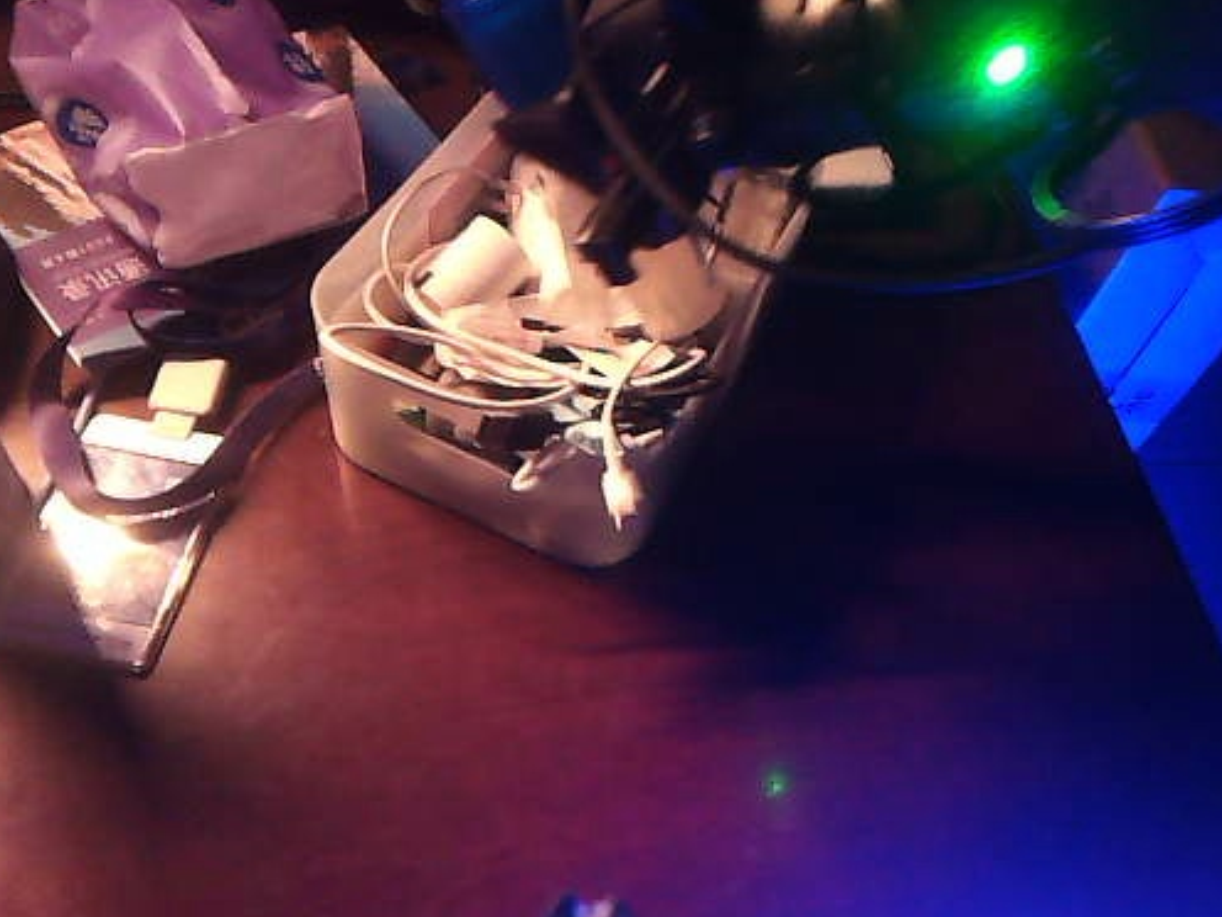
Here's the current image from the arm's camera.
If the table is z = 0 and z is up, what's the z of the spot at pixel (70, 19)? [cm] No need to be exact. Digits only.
8

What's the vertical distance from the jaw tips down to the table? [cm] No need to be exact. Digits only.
32

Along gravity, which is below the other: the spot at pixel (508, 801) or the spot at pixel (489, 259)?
spot at pixel (508, 801)

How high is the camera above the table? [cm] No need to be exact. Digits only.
42

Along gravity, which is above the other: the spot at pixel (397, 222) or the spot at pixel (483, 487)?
spot at pixel (397, 222)

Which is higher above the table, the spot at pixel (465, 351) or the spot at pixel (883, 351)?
spot at pixel (465, 351)

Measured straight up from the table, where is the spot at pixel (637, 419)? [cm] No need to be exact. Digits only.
9

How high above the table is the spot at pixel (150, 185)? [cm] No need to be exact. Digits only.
8

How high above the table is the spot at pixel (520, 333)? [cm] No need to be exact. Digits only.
6

